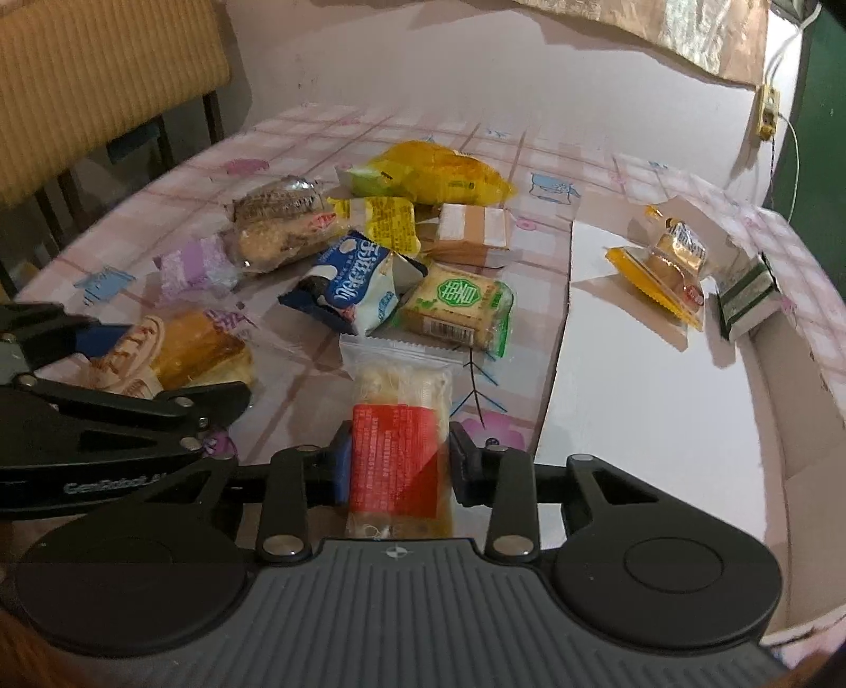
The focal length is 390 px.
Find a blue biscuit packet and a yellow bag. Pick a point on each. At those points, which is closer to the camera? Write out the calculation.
Blue biscuit packet: pixel (353, 287), depth ≈ 19.9 cm
Yellow bag: pixel (427, 173), depth ≈ 27.5 cm
Depths: 19.9 < 27.5
Closer to the camera: blue biscuit packet
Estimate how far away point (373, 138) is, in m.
0.43
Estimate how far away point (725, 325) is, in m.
0.20
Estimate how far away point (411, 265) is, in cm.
21.7
